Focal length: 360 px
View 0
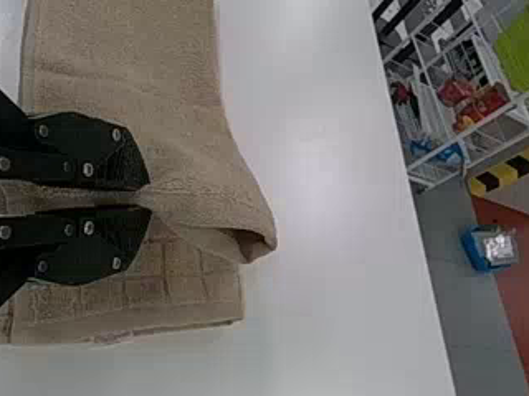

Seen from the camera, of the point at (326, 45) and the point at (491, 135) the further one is the point at (491, 135).
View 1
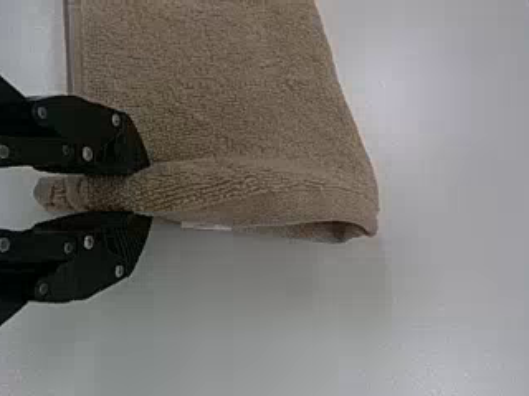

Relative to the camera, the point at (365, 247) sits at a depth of 21.5 cm.
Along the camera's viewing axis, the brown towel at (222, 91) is 23.7 cm out.
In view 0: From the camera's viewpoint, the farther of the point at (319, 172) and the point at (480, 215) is the point at (480, 215).
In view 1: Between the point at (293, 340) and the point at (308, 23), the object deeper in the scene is the point at (308, 23).
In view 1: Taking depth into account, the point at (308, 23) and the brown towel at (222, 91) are 9.3 cm apart.
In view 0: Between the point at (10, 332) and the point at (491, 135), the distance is 182.1 cm.
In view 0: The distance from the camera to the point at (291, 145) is 41.7 cm.
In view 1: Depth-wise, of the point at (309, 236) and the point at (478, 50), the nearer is the point at (309, 236).
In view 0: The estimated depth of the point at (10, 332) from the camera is 21.5 cm.
